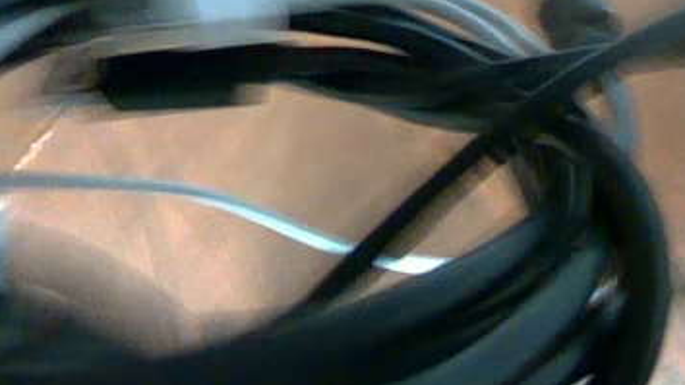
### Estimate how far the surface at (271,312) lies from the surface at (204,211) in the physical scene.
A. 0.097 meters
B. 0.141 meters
B. 0.141 meters

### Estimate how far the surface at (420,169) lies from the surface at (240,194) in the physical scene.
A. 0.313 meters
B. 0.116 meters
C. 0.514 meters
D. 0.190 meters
D. 0.190 meters

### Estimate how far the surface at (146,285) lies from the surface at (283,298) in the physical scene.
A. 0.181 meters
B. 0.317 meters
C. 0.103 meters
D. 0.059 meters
A. 0.181 meters

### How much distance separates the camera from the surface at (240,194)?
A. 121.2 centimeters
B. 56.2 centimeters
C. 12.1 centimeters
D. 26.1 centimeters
B. 56.2 centimeters

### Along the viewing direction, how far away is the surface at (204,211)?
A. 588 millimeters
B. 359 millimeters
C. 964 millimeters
A. 588 millimeters

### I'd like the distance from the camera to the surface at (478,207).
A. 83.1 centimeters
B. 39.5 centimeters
B. 39.5 centimeters

